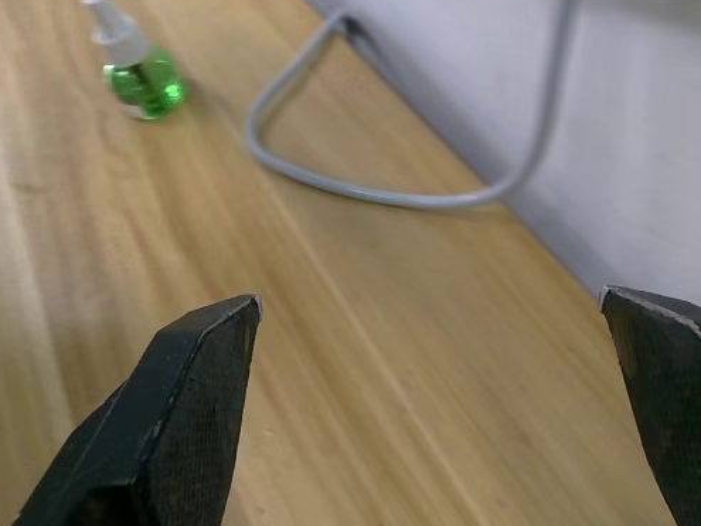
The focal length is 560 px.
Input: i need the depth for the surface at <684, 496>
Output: 7.5 cm
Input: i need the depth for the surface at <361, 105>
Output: 34.7 cm
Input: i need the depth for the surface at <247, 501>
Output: 23.8 cm
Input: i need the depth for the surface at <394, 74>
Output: 40.7 cm
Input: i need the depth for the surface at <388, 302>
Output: 27.4 cm
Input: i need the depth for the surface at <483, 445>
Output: 23.0 cm
